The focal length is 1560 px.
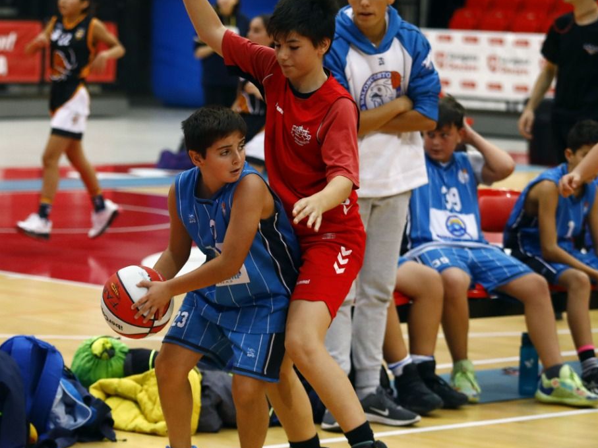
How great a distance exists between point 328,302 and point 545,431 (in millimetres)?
1882

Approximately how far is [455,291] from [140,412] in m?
1.62

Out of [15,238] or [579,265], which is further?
[15,238]

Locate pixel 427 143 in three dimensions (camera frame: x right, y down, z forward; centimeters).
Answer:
(62, -39, 755)

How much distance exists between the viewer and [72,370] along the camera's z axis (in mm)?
6728

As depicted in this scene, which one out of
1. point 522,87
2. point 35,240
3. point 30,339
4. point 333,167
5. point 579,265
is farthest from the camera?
point 522,87

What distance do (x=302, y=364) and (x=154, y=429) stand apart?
1.46 metres

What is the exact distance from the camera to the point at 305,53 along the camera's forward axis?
5193mm

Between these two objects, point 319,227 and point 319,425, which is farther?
point 319,425

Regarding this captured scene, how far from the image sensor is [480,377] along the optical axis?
7896mm

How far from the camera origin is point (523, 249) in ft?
25.7

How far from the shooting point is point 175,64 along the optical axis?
25390 mm

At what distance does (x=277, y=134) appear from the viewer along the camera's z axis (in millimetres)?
5391

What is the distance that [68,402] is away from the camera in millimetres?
6196

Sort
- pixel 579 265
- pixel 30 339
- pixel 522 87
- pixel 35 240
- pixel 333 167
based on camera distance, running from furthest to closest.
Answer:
pixel 522 87 → pixel 35 240 → pixel 579 265 → pixel 30 339 → pixel 333 167

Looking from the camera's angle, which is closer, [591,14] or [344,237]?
[344,237]

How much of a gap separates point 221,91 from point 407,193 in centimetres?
881

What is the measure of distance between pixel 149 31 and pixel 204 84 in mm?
12109

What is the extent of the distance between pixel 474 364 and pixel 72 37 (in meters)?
4.85

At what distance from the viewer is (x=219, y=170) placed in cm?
512

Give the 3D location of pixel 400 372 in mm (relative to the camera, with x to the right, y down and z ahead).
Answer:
(453, 664, 6996)

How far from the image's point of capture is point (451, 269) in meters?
7.26

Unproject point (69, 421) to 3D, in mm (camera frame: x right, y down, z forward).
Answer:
(-905, 782, 6111)
